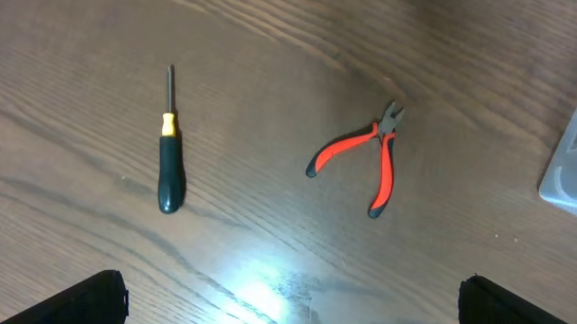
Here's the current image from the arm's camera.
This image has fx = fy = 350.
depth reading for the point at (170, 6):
14 inches
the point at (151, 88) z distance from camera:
14 inches
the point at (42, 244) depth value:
14 inches
